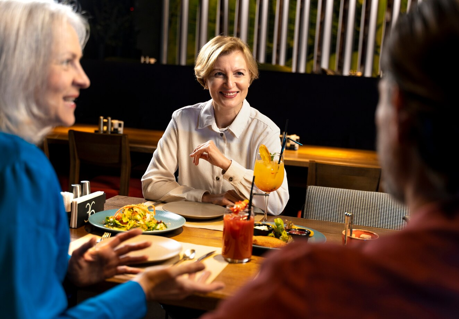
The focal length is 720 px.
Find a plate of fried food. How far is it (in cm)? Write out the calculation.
Position in the image: (283, 235)
Endpoints: (254, 237), (322, 233)
Span in pixels = √((322 - 254)² + (237 - 233)²) = 68 px
Physical span ≈ 20.7 cm
Distance = focal length · physical span / span in pixels = 720 · 20.7 / 68 = 219.2 cm
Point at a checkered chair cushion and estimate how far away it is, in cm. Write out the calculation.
Position in the image: (355, 205)
Endpoints: (305, 200), (408, 214)
Span in pixels = √((408 - 305)² + (214 - 200)²) = 104 px
Physical span ≈ 39.0 cm
Distance = focal length · physical span / span in pixels = 720 · 39.0 / 104 = 270.0 cm
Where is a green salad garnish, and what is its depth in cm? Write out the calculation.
Position in the image: (134, 219)
Endpoints: (105, 217), (166, 225)
Span in pixels = √((166 - 105)² + (225 - 217)²) = 62 px
Physical span ≈ 19.1 cm
Distance = focal length · physical span / span in pixels = 720 · 19.1 / 62 = 221.8 cm
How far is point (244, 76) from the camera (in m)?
2.93
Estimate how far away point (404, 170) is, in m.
1.36
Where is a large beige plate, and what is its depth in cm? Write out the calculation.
Position in the image: (194, 209)
Endpoints: (161, 207), (224, 212)
Span in pixels = √((224 - 161)² + (212 - 207)²) = 63 px
Physical span ≈ 21.5 cm
Distance = focal length · physical span / span in pixels = 720 · 21.5 / 63 = 245.7 cm
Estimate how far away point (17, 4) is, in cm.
165.0
